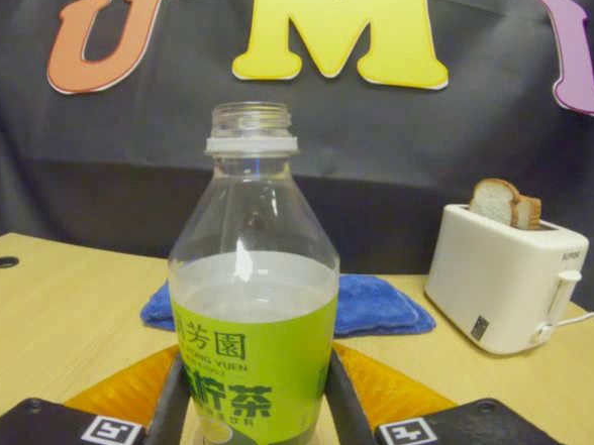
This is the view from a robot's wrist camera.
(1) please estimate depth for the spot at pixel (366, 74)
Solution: Roughly 45.4 centimeters
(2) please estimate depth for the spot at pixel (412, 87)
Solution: Roughly 44.7 centimeters
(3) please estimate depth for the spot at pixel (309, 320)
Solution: Roughly 9.6 centimeters
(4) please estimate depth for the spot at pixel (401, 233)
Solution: Roughly 51.5 centimeters
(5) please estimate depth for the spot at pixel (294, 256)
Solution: Roughly 9.7 centimeters
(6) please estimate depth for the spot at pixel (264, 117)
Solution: Roughly 9.7 centimeters
